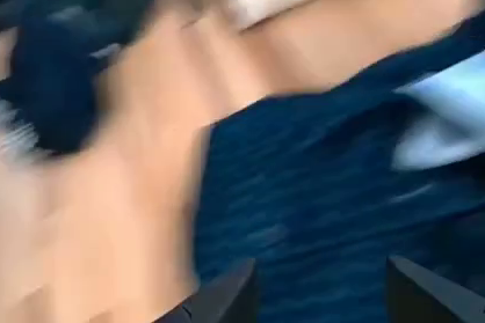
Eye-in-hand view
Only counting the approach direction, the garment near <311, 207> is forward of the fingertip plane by 6 in.
